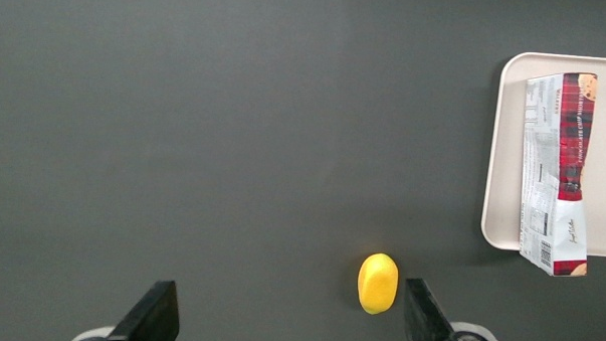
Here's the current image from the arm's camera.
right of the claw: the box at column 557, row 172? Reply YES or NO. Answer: YES
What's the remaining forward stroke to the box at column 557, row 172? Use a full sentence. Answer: The approach depth from the fingertips to the box at column 557, row 172 is about 0.291 m.
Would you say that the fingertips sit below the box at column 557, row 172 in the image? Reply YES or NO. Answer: YES.
